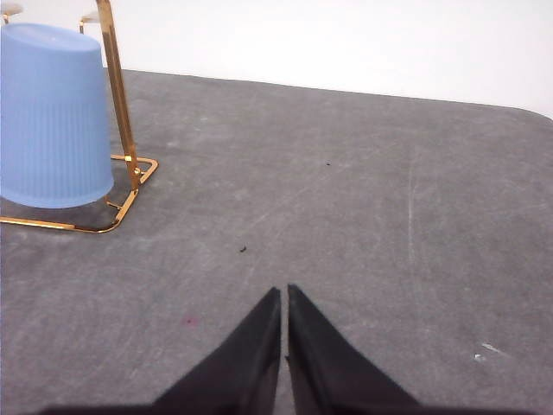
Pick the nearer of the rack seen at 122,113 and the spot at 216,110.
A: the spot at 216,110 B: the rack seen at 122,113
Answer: B
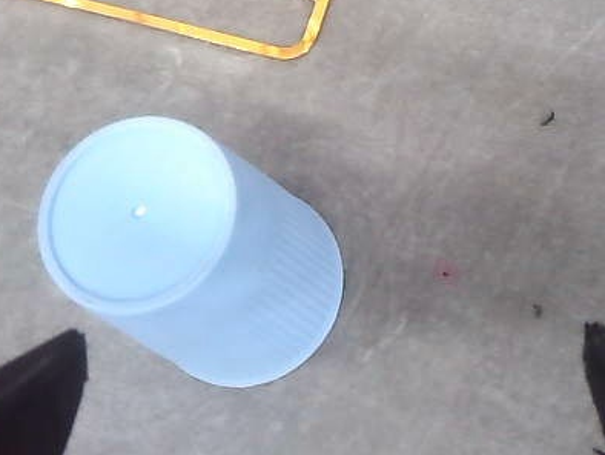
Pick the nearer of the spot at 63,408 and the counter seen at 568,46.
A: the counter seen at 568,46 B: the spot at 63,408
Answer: B
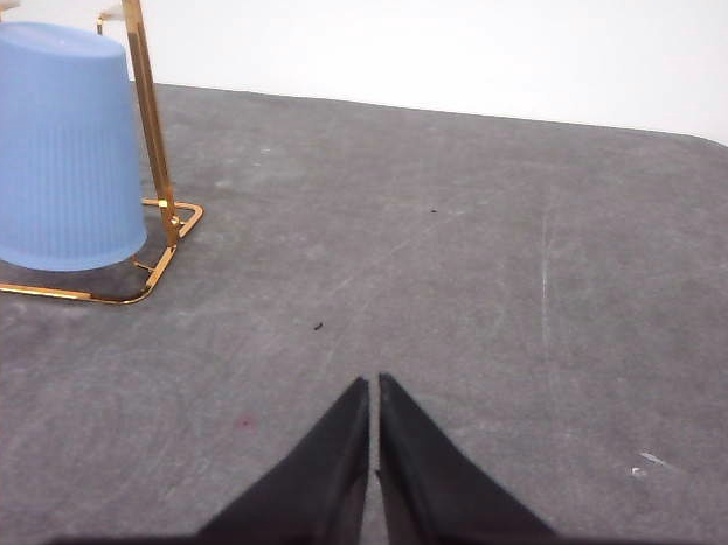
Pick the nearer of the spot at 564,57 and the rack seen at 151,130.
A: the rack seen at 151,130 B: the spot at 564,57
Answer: A
